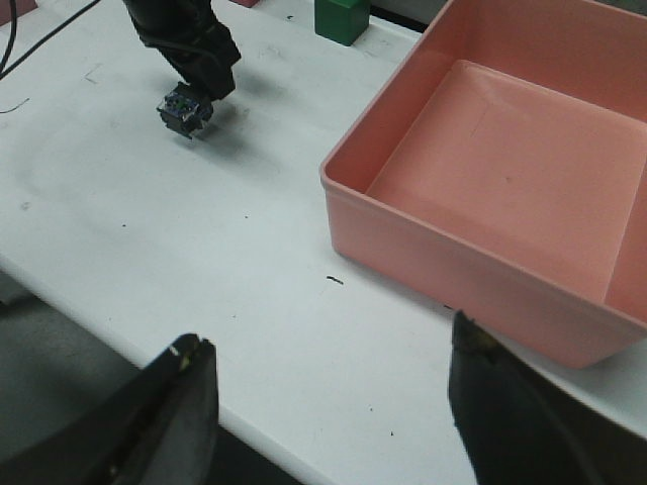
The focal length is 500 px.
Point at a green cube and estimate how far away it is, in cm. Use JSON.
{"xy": [340, 19], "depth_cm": 56.6}
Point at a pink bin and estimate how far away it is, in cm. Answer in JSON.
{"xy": [486, 184], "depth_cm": 47.1}
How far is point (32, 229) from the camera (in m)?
0.439
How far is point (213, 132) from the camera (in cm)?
50.9
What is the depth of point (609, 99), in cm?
52.0
